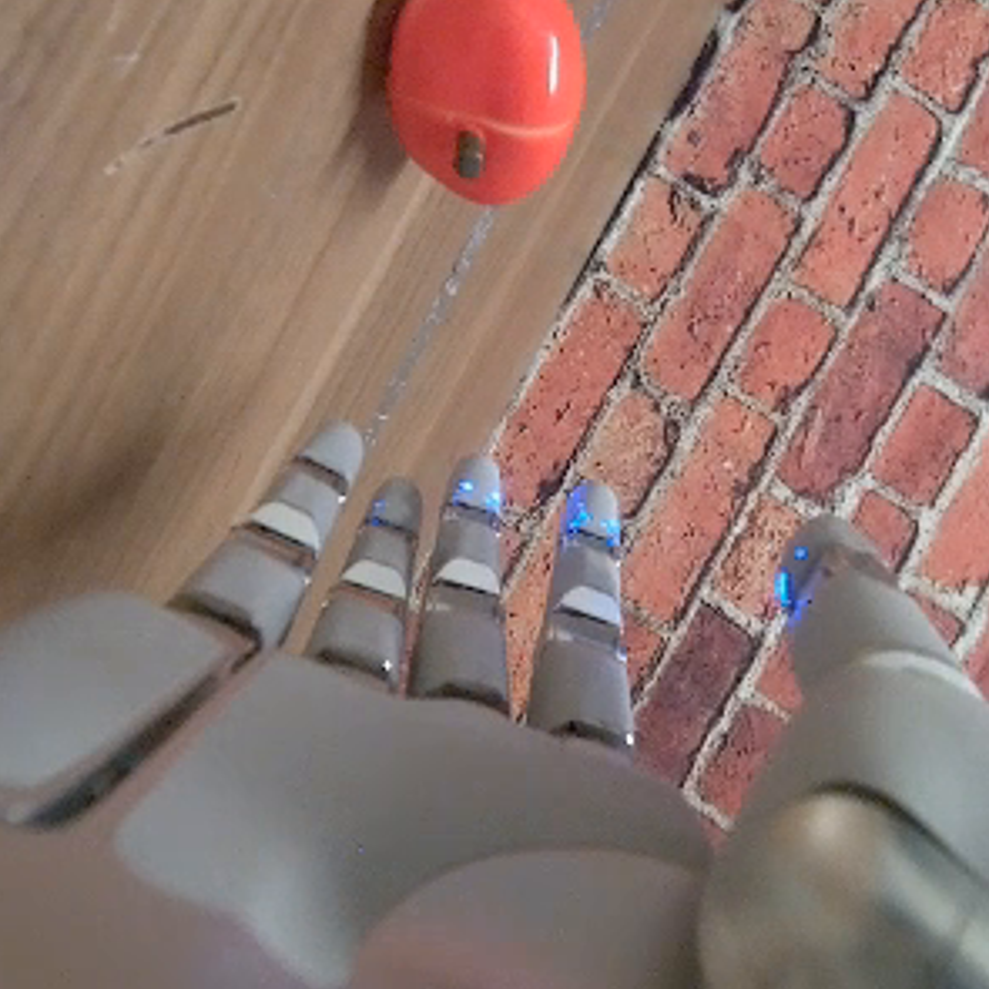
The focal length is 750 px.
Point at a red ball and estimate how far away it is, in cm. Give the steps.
Position in the image: (484, 82)
Edges: (387, 80), (581, 80)
Size in the image = 581 - 387 = 194 px
Physical size ≈ 5.3 cm
Distance = focal length * physical size / size in the image = 750 * 5.3 / 194 = 20.5 cm
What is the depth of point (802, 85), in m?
0.627
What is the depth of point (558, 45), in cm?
20.1
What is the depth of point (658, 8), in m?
0.450
